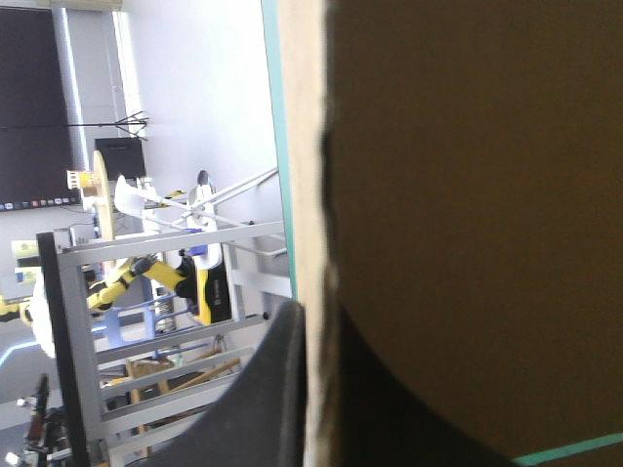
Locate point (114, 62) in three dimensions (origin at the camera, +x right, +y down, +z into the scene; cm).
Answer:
(-175.8, -153.6, 426.8)

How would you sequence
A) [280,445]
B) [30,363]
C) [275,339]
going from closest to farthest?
[280,445] → [275,339] → [30,363]

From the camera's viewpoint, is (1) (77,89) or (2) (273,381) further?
(1) (77,89)

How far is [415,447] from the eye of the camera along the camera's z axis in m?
0.063

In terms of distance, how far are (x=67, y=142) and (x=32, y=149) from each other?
266mm

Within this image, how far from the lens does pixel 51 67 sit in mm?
4009

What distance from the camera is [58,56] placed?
4.043 m

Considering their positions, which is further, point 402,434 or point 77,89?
point 77,89

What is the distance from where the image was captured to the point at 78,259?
1.100m

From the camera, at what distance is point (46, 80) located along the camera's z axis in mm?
3982

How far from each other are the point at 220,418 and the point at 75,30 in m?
4.894

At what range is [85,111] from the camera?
4115 millimetres

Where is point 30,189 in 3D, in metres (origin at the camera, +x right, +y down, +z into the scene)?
(-2.231, -0.356, 3.847)

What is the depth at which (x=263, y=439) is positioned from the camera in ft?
0.216

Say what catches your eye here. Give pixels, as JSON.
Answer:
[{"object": "board", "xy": [468, 194]}]

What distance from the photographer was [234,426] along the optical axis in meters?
0.069

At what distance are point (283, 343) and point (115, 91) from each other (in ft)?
15.348

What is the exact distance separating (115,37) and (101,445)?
13.426ft
